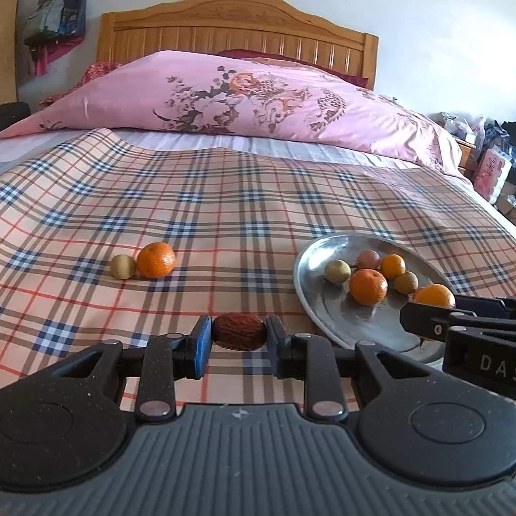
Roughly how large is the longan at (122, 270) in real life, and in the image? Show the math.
Real size ≈ 2.8 cm
Edge pixels: (122, 254), (122, 280)
Size in pixels = 280 - 254 = 26 px
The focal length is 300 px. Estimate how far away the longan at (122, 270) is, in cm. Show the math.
Depth = focal length × real size / size in pixels = 300 × 2.8 / 26 = 32.3 cm
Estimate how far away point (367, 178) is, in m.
0.58
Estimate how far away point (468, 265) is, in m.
0.37
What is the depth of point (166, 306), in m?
0.29
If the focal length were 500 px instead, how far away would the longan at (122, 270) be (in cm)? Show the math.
Depth = focal length × real size / size in pixels = 500 × 2.8 / 26 = 53.8 cm
